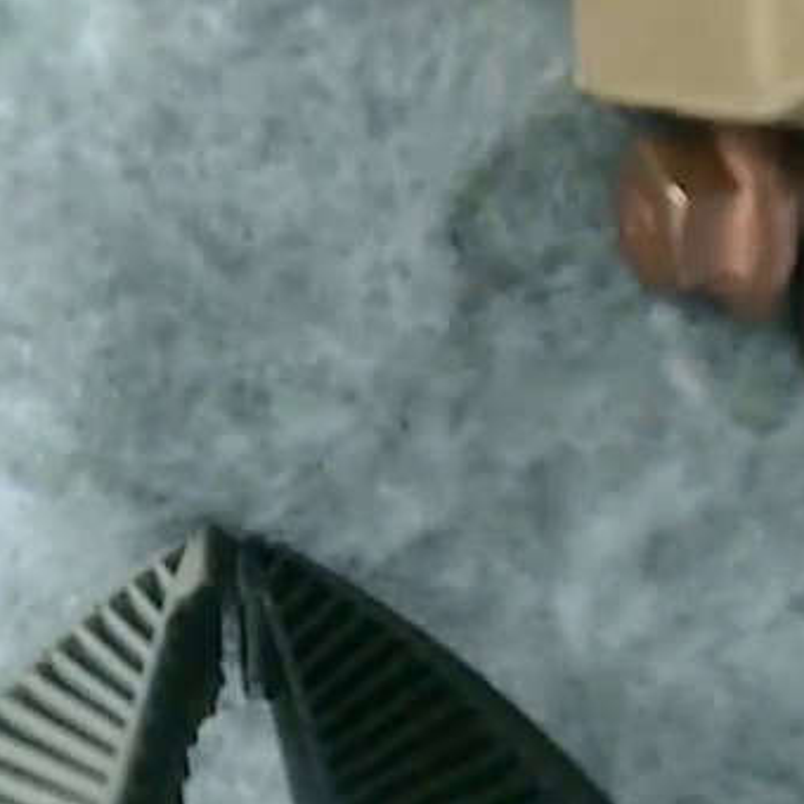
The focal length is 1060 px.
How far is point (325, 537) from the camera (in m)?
0.108
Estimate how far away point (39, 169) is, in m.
0.095
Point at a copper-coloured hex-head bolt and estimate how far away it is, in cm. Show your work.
Position in the image: (705, 199)
Edges: (620, 223), (795, 223)
Span in the image = 795 - 620 = 175 px
True span ≈ 1.5 cm
Distance = focal length · true span / span in the image = 1060 · 1.5 / 175 = 9.1 cm
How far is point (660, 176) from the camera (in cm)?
8.7
